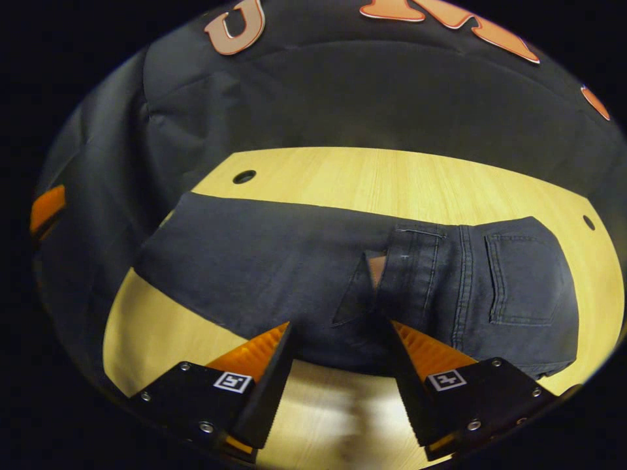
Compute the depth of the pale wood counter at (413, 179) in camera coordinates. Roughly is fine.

36 cm

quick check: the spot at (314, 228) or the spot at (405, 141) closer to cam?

The spot at (314, 228)

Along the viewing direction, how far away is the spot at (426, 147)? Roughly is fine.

40 cm

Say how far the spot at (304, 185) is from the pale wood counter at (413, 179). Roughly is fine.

22 cm

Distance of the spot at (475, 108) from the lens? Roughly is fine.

25 cm

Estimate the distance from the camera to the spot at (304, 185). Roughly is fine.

41 cm

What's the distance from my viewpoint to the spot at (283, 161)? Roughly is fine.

50 cm

